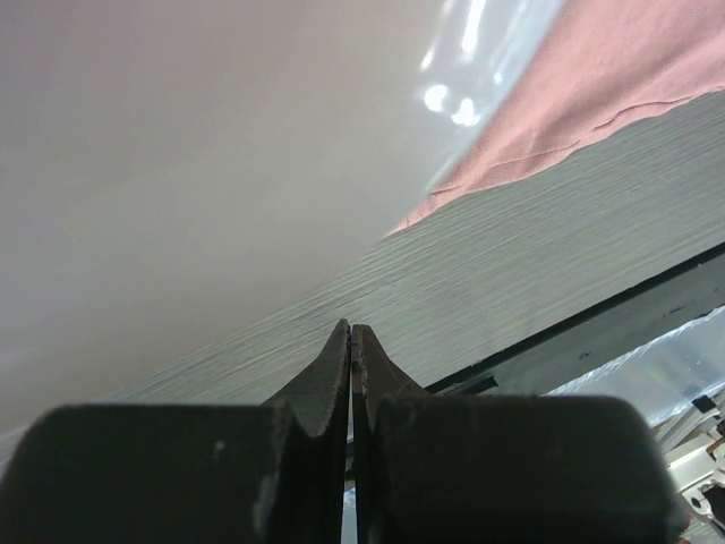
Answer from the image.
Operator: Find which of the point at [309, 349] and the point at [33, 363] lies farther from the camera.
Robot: That's the point at [309, 349].
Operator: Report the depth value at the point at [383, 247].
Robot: Roughly 201 mm.
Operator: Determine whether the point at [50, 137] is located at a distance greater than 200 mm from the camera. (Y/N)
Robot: N.
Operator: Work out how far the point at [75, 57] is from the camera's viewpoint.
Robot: The camera is 109 mm from the point at [75, 57].
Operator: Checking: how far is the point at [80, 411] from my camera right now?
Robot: About 34 mm from the camera.
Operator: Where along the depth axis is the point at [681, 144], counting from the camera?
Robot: It's 233 mm away.
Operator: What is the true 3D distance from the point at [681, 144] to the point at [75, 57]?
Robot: approx 270 mm
